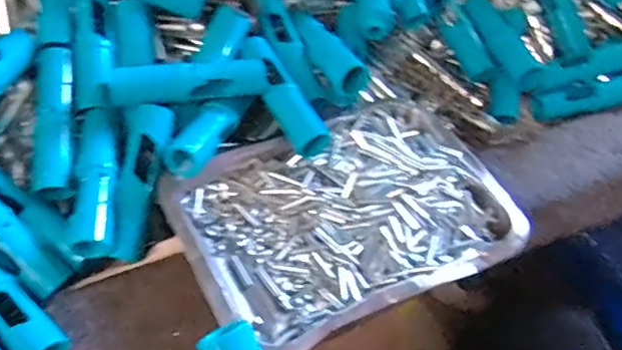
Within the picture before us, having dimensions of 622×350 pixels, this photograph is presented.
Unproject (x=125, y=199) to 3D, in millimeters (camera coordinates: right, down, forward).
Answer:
(-138, 18, 414)

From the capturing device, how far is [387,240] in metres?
0.429

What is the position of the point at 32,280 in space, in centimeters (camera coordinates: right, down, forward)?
(-19.6, 7.4, 38.7)

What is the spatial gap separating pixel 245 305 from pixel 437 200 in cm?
17.6

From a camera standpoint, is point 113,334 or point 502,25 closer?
point 113,334

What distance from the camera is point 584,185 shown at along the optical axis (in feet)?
1.742

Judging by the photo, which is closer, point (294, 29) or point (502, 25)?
point (294, 29)

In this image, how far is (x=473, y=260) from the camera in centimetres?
42.8

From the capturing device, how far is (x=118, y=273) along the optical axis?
418 mm

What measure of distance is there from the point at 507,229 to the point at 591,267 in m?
0.348

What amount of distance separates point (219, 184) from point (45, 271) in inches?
5.71

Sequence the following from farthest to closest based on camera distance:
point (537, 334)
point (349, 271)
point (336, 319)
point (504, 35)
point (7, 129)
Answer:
point (537, 334) > point (504, 35) > point (7, 129) > point (349, 271) > point (336, 319)

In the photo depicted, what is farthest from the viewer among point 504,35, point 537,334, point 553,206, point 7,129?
point 537,334

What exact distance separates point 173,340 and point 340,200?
0.535 feet

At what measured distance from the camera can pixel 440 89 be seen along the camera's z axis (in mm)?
594

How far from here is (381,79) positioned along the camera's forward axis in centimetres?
59.0

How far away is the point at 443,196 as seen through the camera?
1.520 feet

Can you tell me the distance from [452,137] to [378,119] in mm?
67

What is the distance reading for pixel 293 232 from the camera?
1.435 feet

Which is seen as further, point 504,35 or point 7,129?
point 504,35

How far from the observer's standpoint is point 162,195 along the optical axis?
1.364 ft

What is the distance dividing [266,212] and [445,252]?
14.2 centimetres

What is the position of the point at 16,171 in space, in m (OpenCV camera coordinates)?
(-0.241, -0.002, 0.452)
